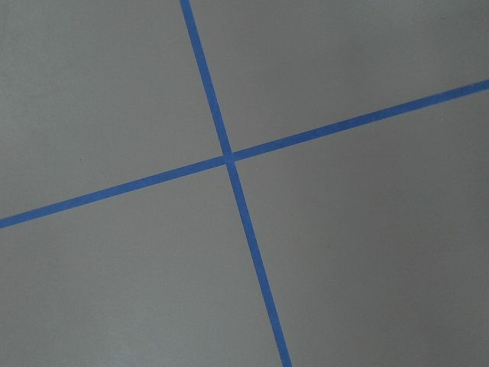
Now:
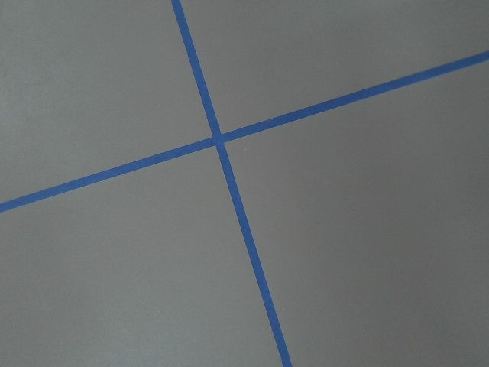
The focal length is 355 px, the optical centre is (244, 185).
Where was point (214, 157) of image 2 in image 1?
[224, 176]
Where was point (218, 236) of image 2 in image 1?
[226, 257]
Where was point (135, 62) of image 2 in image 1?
[145, 76]
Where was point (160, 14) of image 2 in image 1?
[172, 27]
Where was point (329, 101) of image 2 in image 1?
[344, 121]
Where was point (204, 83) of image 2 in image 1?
[215, 100]
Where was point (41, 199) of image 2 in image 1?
[45, 215]
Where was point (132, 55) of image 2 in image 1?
[142, 69]
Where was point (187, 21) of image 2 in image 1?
[199, 35]
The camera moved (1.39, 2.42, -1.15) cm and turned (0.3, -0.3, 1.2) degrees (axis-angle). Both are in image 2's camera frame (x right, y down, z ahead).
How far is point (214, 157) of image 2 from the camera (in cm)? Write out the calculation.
Same point in image 1: (224, 176)
Lens distortion: small
Without the rotation = (224, 176) rotated by (-0.3, 0.3, -1.2) degrees = (226, 178)
Disparity in y = 178 - 157 = 21 px
Pixels from centre = 178 - 185 = -7 px
Depth = (focal length · move down - pixels from centre · move ahead) / disparity = (355 · 2.42 - (-7) · (-1.15)) / 21 = (859.1 - 8.05) / 21 = 851.05 / 21 = 40.5 cm
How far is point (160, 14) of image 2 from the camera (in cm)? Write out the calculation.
Same point in image 1: (172, 27)
Lens distortion: small
Without the rotation = (172, 27) rotated by (-0.3, 0.3, -1.2) degrees = (171, 31)
Disparity in y = 31 - 14 = 17 px
Pixels from centre = 31 - 185 = -154 px
Depth = (focal length · move down - pixels from centre · move ahead) / disparity = (355 · 2.42 - (-154) · (-1.15)) / 17 = (859.1 - 177.1) / 17 = 682 / 17 = 40.1 cm
